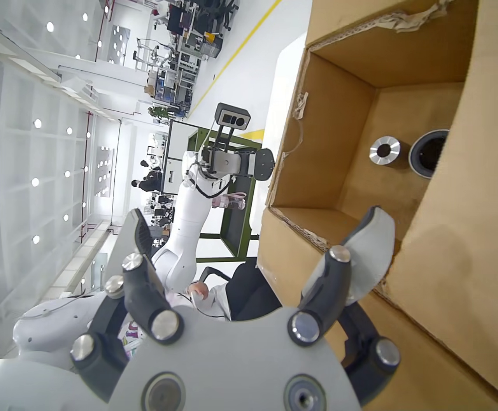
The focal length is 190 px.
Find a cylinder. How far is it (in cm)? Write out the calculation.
Position in the image: (390, 151)
Opposite edges: (388, 166), (392, 136)
Span in pixels = √((392 − 388)² + (166 − 136)²) = 30 px
Real span ≈ 3.9 cm
Depth = focal length × real span ÷ span in pixels = 190 × 3.9 ÷ 30 = 24.7 cm
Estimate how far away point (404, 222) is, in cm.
23.8
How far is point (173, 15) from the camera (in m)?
3.277
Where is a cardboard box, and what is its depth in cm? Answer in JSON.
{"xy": [409, 79], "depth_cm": 22.1}
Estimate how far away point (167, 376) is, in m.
0.045
